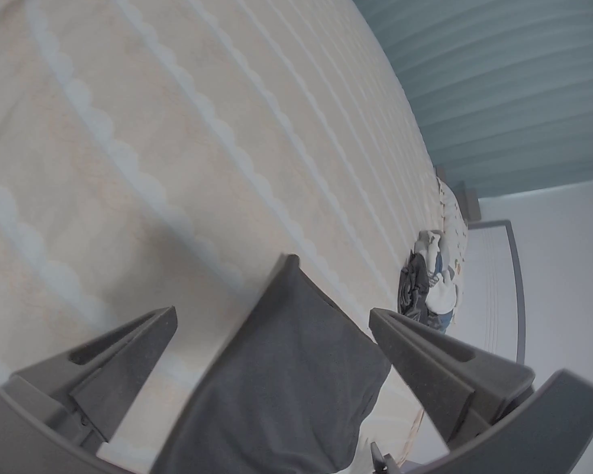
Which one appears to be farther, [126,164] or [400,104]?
[400,104]

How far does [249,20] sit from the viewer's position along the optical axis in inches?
6.67

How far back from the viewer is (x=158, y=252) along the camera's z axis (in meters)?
0.117

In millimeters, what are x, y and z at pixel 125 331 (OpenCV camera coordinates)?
(-63, 38, 61)

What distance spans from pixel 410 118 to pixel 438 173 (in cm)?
80.6

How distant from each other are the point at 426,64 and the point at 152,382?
5.335ft

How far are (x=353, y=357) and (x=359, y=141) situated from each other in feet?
1.100

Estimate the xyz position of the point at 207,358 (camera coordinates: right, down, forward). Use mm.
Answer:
(-63, 92, 138)

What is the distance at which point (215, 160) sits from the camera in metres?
0.148

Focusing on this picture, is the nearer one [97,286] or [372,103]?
[97,286]

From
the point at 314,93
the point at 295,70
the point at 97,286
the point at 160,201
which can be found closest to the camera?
the point at 97,286

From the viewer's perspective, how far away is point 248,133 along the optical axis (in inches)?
6.73

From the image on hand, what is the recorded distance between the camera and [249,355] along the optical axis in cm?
15.2

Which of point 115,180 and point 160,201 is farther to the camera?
point 160,201

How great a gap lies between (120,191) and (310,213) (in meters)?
0.177

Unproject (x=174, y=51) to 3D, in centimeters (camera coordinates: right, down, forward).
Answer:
(-9.8, -15.3, 11.4)

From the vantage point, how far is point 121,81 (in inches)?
3.49

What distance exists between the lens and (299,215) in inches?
8.52

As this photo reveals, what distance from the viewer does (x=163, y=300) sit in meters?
0.118

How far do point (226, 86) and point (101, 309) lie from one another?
0.652 feet

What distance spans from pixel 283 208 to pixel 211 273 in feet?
0.301

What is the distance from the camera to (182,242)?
129mm

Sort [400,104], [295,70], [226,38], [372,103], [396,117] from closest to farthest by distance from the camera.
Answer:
[226,38] < [295,70] < [372,103] < [396,117] < [400,104]
